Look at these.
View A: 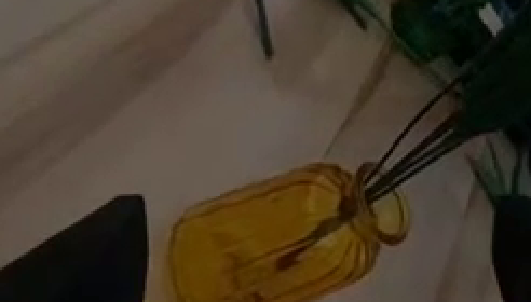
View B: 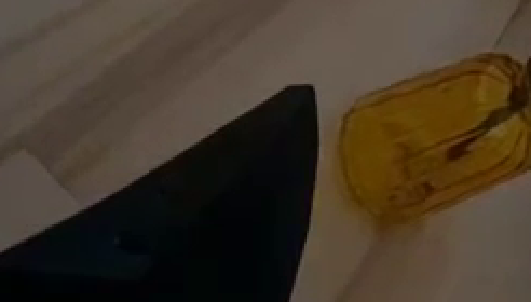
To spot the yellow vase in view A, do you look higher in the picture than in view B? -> no
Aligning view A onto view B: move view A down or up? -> up
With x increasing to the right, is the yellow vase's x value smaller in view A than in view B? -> yes
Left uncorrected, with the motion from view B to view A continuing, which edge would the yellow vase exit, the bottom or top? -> bottom
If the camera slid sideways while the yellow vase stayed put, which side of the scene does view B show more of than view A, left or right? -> left
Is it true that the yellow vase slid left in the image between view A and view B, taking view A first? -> no
